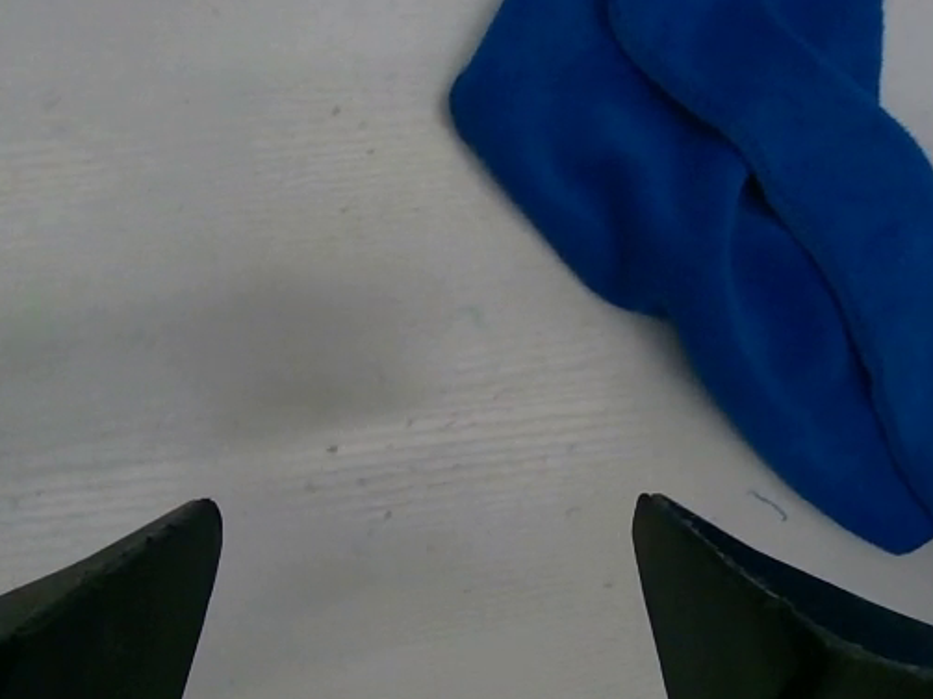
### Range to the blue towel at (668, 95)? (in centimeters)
Approx. 24.6 centimetres

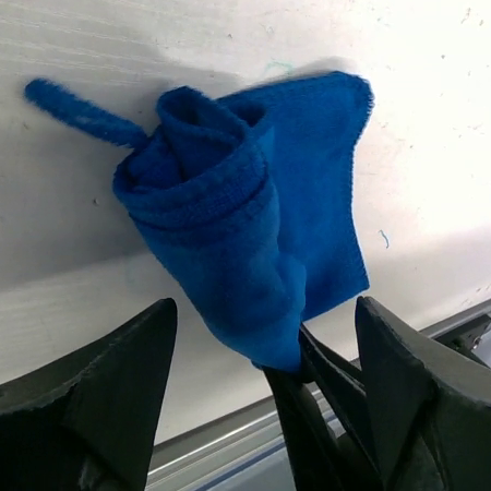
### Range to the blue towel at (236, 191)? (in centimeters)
Approx. 11.6 centimetres

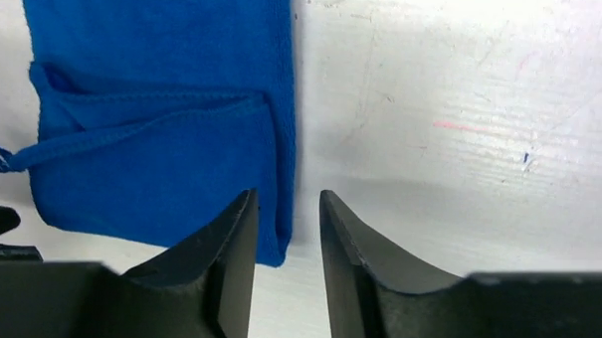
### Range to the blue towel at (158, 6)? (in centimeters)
Approx. 18.3 centimetres

